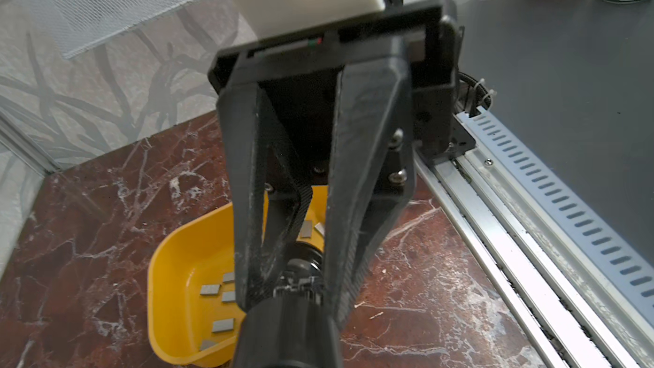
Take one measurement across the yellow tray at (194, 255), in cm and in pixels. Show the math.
Real span ≈ 16.8 cm
Edge pixels: (184, 224), (201, 366)
Span in the image = √((201 - 184)² + (366 - 224)²) = 143 px
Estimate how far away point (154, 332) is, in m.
0.33
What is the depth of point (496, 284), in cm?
32.9
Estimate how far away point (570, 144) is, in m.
0.40
